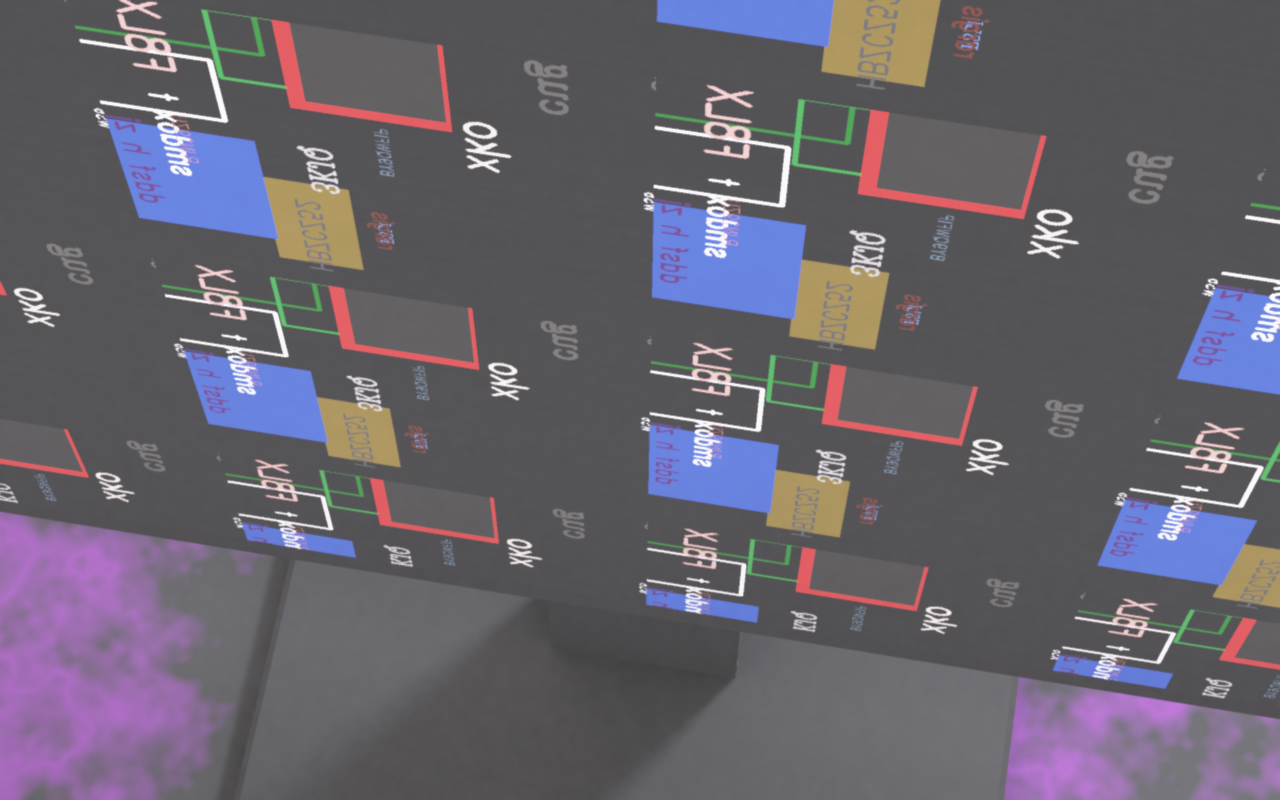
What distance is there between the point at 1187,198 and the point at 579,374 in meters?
0.166

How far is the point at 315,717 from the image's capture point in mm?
842

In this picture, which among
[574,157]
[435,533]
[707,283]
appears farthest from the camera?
[435,533]

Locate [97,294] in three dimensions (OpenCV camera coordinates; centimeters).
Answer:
(-12.2, -2.4, 64.7)

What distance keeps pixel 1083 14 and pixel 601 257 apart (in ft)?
0.467

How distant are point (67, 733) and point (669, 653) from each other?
0.180 m

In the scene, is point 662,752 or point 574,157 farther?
point 662,752

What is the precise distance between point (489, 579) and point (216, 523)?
0.245 ft

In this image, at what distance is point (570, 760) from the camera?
837 millimetres

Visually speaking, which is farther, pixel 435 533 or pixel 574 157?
pixel 435 533

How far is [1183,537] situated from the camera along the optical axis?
26.30 inches

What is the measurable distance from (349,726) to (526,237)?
294mm

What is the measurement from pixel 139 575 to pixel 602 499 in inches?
8.56

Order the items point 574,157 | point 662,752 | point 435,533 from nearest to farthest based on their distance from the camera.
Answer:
1. point 574,157
2. point 435,533
3. point 662,752

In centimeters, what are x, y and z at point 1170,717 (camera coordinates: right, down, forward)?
(15.7, 9.4, 85.3)

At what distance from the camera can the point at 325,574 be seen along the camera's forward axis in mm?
860

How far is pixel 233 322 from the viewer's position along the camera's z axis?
2.126 ft

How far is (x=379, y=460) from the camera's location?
2.328ft

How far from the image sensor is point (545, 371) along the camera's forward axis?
64.3 cm

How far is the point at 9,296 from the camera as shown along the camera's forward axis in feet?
2.152

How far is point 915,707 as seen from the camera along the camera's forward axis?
2.769ft

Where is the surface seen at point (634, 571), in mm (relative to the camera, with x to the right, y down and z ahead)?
(-1, 45, 751)

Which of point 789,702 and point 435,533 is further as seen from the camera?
point 789,702
